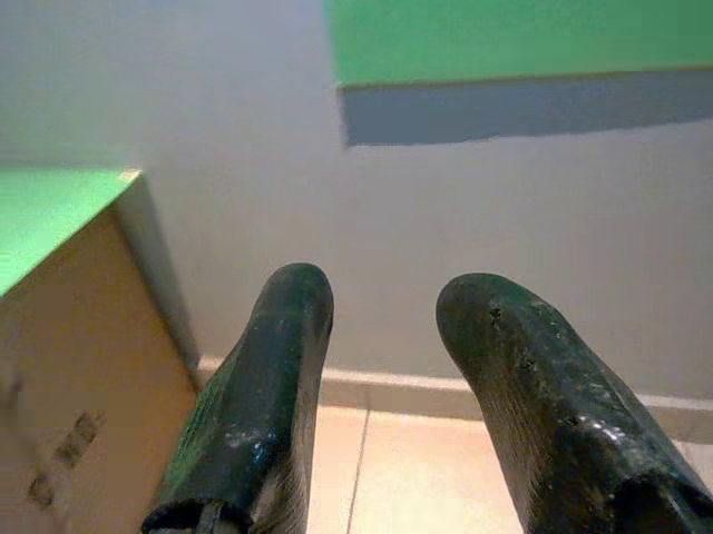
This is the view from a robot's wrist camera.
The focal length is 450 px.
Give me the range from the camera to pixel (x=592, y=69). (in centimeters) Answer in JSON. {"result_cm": 43.8}
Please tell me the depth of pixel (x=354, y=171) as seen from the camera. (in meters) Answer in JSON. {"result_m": 0.577}
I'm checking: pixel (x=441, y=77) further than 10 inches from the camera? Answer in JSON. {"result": true}
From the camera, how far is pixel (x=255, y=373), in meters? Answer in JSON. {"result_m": 0.061}
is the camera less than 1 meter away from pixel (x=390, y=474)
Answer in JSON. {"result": true}
